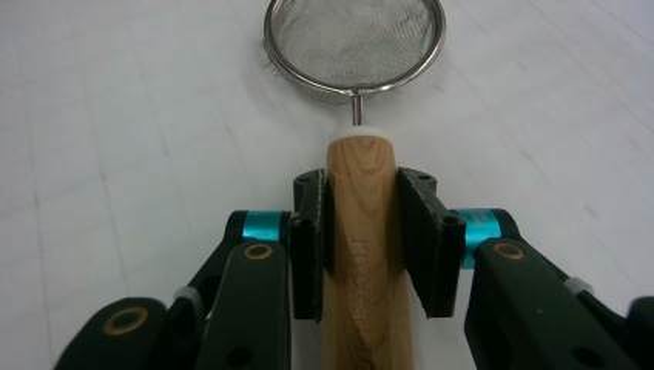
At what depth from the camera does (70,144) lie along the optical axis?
5.10 inches

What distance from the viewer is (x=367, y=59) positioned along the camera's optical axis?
0.14 meters

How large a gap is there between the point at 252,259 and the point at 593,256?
0.11 metres

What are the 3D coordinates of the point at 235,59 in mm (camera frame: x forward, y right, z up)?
(145, -40, 54)

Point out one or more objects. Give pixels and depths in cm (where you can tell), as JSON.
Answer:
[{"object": "mesh bowl", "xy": [355, 42]}, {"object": "wooden handle", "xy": [363, 232], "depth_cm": 8.2}]

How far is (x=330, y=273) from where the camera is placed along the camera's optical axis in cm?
8.2

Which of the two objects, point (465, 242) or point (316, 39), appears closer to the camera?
point (465, 242)

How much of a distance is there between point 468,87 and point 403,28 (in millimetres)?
37

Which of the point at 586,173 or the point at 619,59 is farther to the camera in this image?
the point at 619,59

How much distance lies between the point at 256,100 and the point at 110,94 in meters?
0.06

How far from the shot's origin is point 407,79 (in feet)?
0.40

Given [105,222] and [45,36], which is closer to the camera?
[105,222]

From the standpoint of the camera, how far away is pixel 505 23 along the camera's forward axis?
0.494 feet

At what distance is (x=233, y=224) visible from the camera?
0.249 feet

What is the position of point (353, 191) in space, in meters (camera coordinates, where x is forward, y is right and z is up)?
(0.087, 0.007, -0.002)

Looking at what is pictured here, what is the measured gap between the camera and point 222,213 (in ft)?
0.38

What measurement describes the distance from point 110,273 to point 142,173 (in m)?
0.04

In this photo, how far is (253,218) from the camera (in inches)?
3.01
